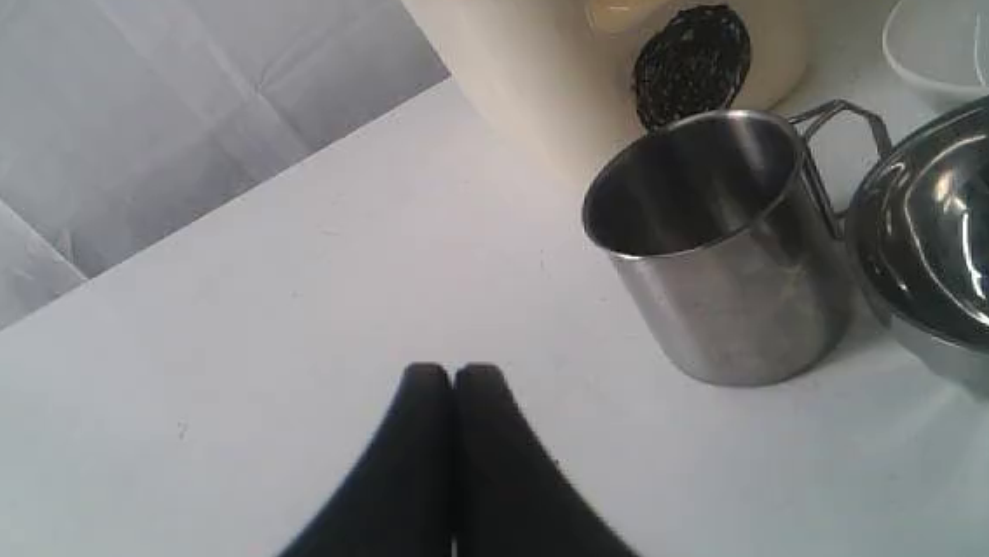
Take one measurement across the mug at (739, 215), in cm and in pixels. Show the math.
True size ≈ 10.4 cm
Edges: (730, 112), (755, 385)
Apparent size = √((755 - 730)² + (385 - 112)²) = 274 px
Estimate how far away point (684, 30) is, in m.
0.414
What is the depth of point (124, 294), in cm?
73.6
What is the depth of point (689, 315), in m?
0.309
